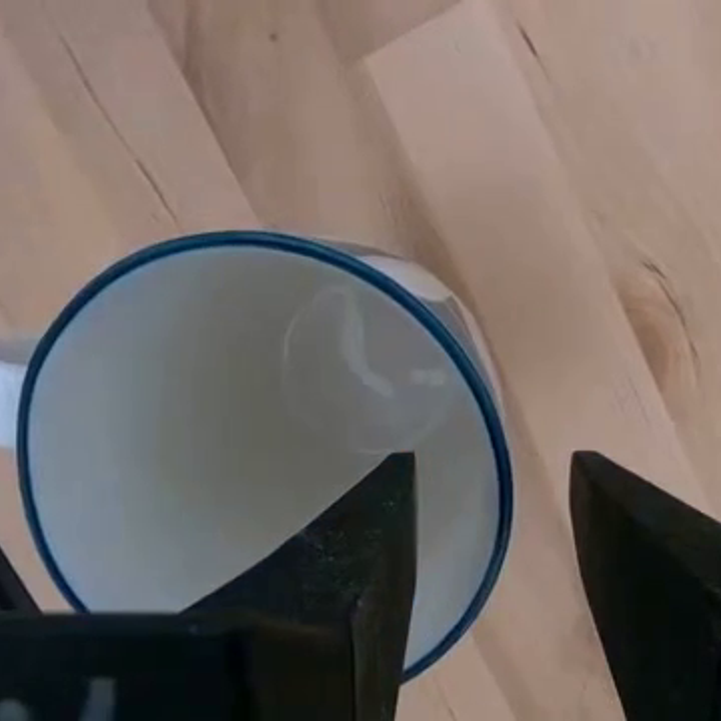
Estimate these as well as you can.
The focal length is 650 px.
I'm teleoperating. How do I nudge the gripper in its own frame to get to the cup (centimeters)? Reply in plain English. Go 6.8 centimetres to the left, 0.8 centimetres up and 2.7 centimetres forward.
